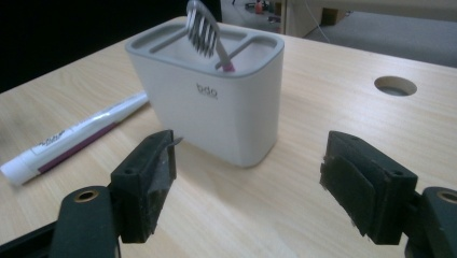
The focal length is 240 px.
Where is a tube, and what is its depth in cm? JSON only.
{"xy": [53, 151], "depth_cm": 26.7}
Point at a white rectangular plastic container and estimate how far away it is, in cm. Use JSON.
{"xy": [216, 104], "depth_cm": 20.0}
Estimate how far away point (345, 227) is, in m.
0.192
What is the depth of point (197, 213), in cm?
21.5
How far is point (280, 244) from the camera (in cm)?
18.8
